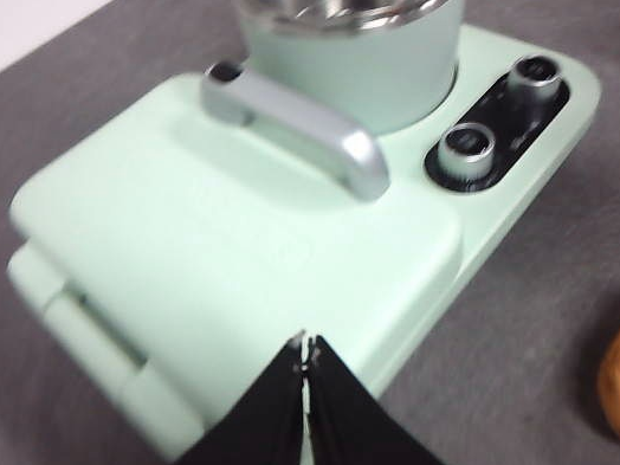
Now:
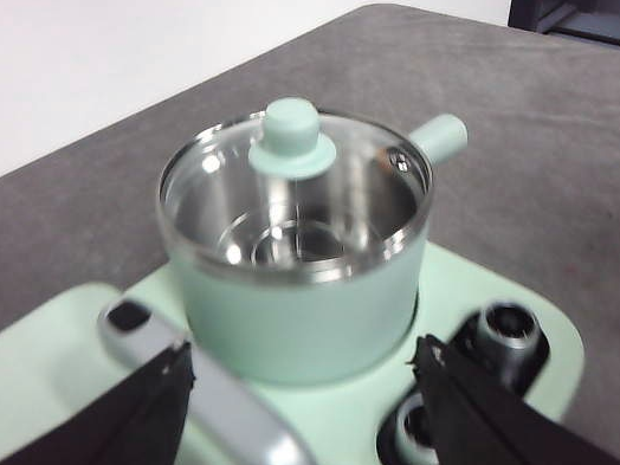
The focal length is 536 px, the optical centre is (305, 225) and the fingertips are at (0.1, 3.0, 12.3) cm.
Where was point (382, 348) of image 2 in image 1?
[427, 101]
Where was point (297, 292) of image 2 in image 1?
[355, 38]
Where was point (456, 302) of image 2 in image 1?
[490, 67]
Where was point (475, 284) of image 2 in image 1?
[506, 51]
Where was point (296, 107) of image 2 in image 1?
out of view
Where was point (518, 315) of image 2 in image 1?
[545, 63]
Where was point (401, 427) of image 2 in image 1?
[443, 143]
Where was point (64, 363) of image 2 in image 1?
[178, 124]
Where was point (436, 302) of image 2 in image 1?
[472, 71]
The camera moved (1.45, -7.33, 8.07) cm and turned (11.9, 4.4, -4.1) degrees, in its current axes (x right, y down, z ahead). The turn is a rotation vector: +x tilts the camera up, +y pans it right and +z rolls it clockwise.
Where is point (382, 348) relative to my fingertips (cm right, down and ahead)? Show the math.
In image 1: (427, 101)
Lens distortion: small
With the camera's turn undone = (427, 101) rotated by (-11.9, -4.4, 4.1) degrees = (386, 223)
Disparity in y = 223 - 348 = -125 px
Pixels from centre = 223 - 225 = -2 px
Depth = (focal length × move down - pixels from centre × move ahead) / disparity = (536 × (-7.33) - (-2) × 8.07) / (-125) = (-3928.88 - (-16.14)) / (-125) = -3912.74 / (-125) = 31.3 cm
Right of the camera = (x - centre x) × depth / focal length = (382 - 305) × 31.3 / 536 = 4.5 cm
Down from the camera = (y - centre y) × depth / focal length = (348 - 225) × 31.3 / 536 = 7.2 cm
Offset = (right, down, depth) - fingertips = (4.5, 7.2, 31.3) - (0.1, 3.0, 12.3) = (4.4, 4.2, 19.0) cm
Between the fingers? no
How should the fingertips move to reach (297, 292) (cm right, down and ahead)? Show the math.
In image 1: (355, 38)
Lens distortion: small
With the camera's turn undone = (355, 38) rotated by (-11.9, -4.4, 4.1) degrees = (321, 159)
Disparity in y = 159 - 292 = -133 px
Pixels from centre = 159 - 225 = -66 px
Depth = (focal length × move down - pixels from centre × move ahead) / disparity = (536 × (-7.33) - (-66) × 8.07) / (-133) = (-3928.88 - (-532.62)) / (-133) = -3396.26 / (-133) = 25.5 cm
Right of the camera = (x - centre x) × depth / focal length = (297 - 305) × 25.5 / 536 = -0.4 cm
Down from the camera = (y - centre y) × depth / focal length = (292 - 225) × 25.5 / 536 = 3.2 cm
Offset = (right, down, depth) - fingertips = (-0.4, 3.2, 25.5) - (0.1, 3.0, 12.3) = (-0.5, 0.2, 13.2) cm
Between the fingers? no
